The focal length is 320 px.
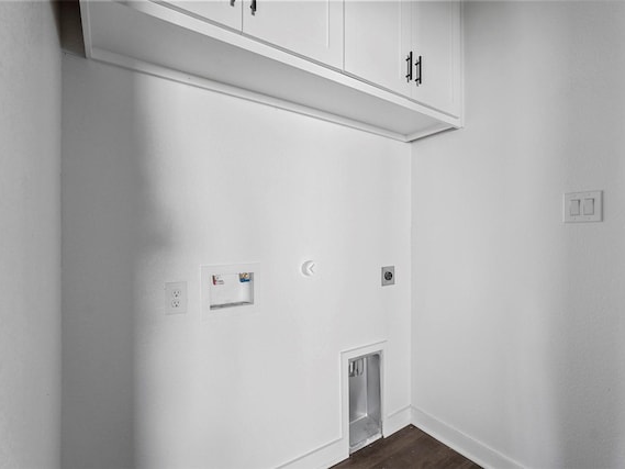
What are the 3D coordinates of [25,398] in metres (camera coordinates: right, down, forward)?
(-0.48, 0.27, 0.55)

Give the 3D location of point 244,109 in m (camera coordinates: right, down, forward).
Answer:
(-0.27, -0.49, 1.26)

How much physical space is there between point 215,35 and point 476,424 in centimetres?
188

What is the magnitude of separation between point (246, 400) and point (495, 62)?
1.79 metres

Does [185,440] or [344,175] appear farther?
[344,175]

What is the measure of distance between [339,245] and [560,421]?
1.10 m

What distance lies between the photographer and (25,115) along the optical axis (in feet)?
1.84

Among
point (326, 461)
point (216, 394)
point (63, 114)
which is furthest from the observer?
point (326, 461)

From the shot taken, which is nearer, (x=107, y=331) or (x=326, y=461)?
(x=107, y=331)

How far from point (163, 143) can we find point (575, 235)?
4.95 feet

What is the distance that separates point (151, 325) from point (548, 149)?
160 centimetres

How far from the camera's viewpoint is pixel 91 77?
40.0 inches

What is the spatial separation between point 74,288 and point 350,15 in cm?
130

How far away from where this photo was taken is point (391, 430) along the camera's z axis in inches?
66.4

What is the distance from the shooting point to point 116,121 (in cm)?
105

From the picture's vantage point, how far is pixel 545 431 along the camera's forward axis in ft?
4.06

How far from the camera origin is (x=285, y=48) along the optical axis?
1.00 m

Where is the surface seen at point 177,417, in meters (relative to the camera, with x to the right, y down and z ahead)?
(-0.48, 0.65, 1.14)

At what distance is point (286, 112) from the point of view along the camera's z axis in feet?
4.44

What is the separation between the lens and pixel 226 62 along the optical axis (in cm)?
104

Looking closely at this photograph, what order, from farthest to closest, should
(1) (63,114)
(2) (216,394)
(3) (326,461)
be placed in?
(3) (326,461)
(2) (216,394)
(1) (63,114)

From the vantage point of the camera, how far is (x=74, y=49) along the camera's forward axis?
99 cm

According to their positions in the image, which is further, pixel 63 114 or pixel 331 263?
pixel 331 263
